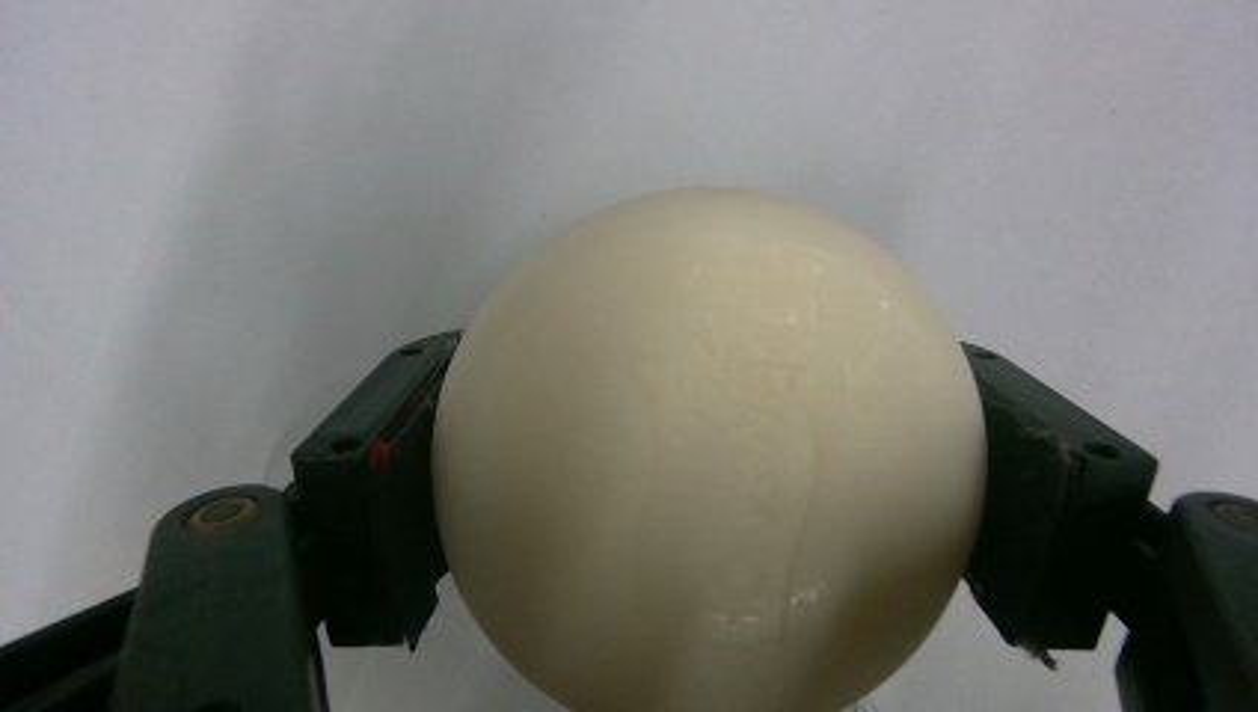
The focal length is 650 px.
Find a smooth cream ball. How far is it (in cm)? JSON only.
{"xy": [710, 449], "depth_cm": 6.9}
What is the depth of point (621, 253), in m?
0.07
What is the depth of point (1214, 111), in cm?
12.5
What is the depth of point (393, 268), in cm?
13.4
